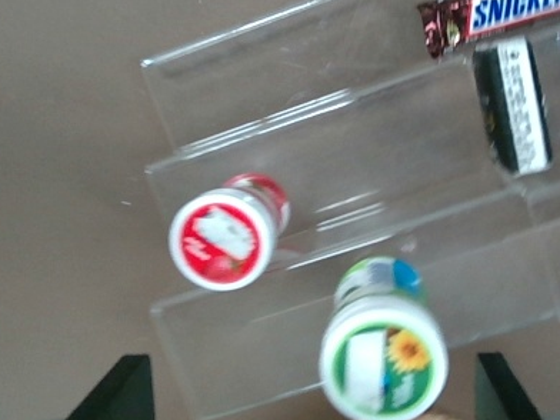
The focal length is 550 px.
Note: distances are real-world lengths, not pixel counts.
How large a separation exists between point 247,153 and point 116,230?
136 millimetres

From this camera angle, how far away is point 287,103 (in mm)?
452

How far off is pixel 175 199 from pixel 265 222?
0.663ft

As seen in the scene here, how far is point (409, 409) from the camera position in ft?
0.794

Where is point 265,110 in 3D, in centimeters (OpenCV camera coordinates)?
(-1.2, -8.3, 45.7)

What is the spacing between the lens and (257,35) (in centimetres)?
44.5

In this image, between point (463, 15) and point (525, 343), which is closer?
point (463, 15)

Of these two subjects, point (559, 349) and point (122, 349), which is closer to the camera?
point (559, 349)

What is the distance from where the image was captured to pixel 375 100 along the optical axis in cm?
43.9

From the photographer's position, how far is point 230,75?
45.6cm

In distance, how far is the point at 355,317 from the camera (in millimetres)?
244

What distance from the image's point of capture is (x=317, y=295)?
0.483 metres

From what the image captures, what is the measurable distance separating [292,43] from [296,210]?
0.455 feet

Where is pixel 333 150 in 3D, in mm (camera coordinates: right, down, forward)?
(45, -49, 454)

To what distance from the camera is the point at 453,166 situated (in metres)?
0.439

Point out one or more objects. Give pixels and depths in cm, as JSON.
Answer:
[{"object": "red-labelled bottle", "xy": [225, 237], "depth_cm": 30.5}, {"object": "green gum", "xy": [383, 357], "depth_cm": 24.0}]

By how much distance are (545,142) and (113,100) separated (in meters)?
0.346

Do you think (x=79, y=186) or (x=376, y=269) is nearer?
(x=376, y=269)
